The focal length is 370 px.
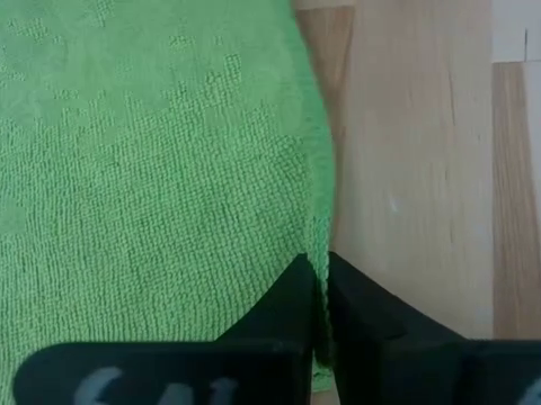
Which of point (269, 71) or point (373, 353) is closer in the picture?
point (373, 353)

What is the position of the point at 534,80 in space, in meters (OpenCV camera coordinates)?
(0.080, -0.037, 0.107)

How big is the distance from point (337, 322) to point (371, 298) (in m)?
0.013

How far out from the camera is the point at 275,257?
11.1 centimetres

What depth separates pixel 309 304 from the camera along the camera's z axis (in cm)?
7.3

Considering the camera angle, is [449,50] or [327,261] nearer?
[327,261]

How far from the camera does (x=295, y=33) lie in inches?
5.12

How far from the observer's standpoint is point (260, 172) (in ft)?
0.391

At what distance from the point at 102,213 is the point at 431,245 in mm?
111

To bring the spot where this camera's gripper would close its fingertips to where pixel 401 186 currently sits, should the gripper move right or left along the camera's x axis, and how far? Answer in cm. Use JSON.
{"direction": "right", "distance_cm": 2.7}

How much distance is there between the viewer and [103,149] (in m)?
0.137

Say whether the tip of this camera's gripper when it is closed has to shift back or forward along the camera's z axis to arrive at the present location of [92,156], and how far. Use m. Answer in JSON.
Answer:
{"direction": "forward", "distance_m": 0.028}

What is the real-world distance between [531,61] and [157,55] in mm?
127

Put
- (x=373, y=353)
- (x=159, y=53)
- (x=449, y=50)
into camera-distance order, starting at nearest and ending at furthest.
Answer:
(x=373, y=353) → (x=449, y=50) → (x=159, y=53)

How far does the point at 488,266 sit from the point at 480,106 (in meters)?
0.049

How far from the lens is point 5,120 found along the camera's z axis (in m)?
0.150

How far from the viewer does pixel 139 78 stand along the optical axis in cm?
14.0

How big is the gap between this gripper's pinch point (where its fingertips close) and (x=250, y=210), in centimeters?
2.7

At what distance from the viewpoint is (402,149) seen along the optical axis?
0.114 m

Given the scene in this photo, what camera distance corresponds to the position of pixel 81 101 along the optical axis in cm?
14.4

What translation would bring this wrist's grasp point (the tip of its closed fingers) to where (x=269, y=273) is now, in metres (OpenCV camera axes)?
(-0.013, 0.002, 0.001)

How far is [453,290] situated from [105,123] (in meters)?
0.132

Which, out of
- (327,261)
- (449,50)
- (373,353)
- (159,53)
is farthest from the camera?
(159,53)

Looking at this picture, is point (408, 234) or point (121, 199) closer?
point (408, 234)

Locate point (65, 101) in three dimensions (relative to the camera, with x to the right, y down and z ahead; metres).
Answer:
(-0.081, -0.040, 0.146)

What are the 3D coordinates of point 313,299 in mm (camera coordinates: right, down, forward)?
(10, 22, 81)

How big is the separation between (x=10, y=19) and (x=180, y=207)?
12.2 cm
